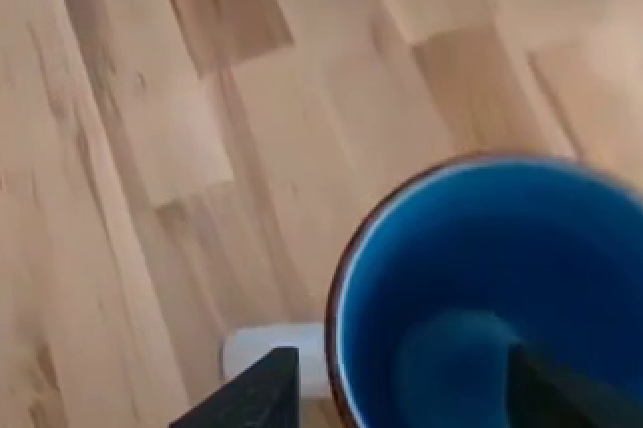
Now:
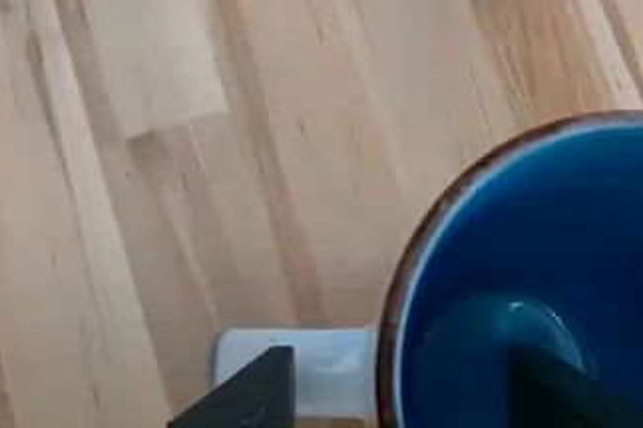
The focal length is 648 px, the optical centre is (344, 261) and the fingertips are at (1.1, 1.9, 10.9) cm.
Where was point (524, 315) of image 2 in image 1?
[481, 327]
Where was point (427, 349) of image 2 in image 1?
[405, 355]
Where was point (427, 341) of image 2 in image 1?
[404, 348]
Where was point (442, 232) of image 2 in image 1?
[369, 251]
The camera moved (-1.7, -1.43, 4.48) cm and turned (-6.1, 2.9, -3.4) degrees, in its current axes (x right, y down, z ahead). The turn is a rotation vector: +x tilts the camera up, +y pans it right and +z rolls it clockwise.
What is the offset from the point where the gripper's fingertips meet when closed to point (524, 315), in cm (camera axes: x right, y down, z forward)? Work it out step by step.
Match in image 1: (481, 327)
Lens distortion: small
Corrected for the turn = (481, 327) rotated by (6.1, -2.9, 3.4) degrees = (444, 264)
Shift in x = 444 - 524 = -80 px
Pixels from centre = 444 - 344 = 100 px
Depth = (focal length * move right - pixels from centre * move ahead) / shift = (648 * (-1.7) - 100 * 4.48) / (-80) = (-1101.6 - 448) / (-80) = -1549.6 / (-80) = 19.4 cm
Right of the camera = (x - centre x) * depth / focal length = (524 - 344) * 19.4 / 648 = 5.4 cm
Down from the camera = (y - centre y) * depth / focal length = (315 - 261) * 19.4 / 648 = 1.6 cm
From the fingertips = (right, down, depth) - fingertips = (5.4, 1.6, 19.4) - (1.1, 1.9, 10.9) = (4.3, -0.3, 8.5) cm
Between the fingers? no
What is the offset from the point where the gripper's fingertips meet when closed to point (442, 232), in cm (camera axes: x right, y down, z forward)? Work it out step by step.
Match in image 1: (369, 251)
Lens distortion: small
Corrected for the turn = (369, 251) rotated by (6.1, -2.9, 3.4) degrees = (339, 182)
Shift in x = 339 - 442 = -103 px
Pixels from centre = 339 - 344 = -5 px
Depth = (focal length * move right - pixels from centre * move ahead) / shift = (648 * (-1.7) - (-5) * 4.48) / (-103) = (-1101.6 - (-22.4)) / (-103) = -1079.2 / (-103) = 10.5 cm
Right of the camera = (x - centre x) * depth / focal length = (442 - 344) * 10.5 / 648 = 1.6 cm
Down from the camera = (y - centre y) * depth / focal length = (232 - 261) * 10.5 / 648 = -0.5 cm
From the fingertips = (right, down, depth) - fingertips = (1.6, -0.5, 10.5) - (1.1, 1.9, 10.9) = (0.5, -2.4, -0.4) cm
Between the fingers? no
